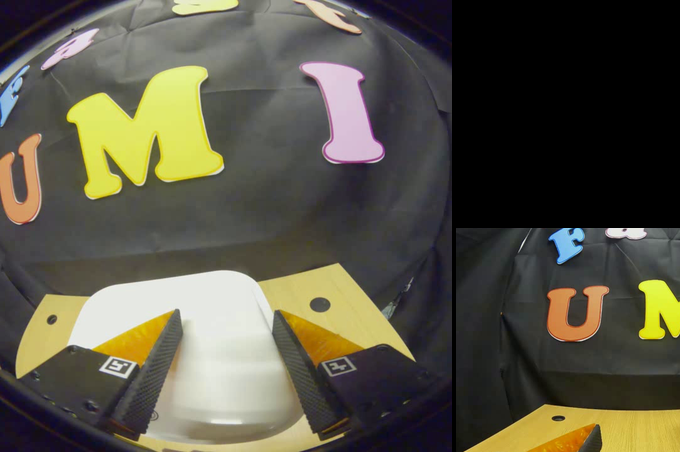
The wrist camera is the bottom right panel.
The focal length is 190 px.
[request] From this vantage point, how far off is pixel column 573, row 280 in centimeters? No need to be exact.
[reply] 84 cm
[request] From this vantage point, how far off is pixel column 560, row 378 in centimeters? No need to be exact.
[reply] 80 cm
[request] From this vantage point, how far off is pixel column 612, row 330 in centimeters? No need to be exact.
[reply] 74 cm
[request] From this vantage point, how far off is pixel column 635, row 410 in centimeters? No need to be exact.
[reply] 67 cm
[request] From this vantage point, how far off is pixel column 527, row 272 in centimeters? No need to be exact.
[reply] 92 cm
[request] From this vantage point, how far off is pixel column 497, row 393 in centimeters? No need to be exact.
[reply] 83 cm
[request] How far into the scene is pixel column 555, row 335, counting from the camera in centimeters? No need to be exact.
[reply] 82 cm
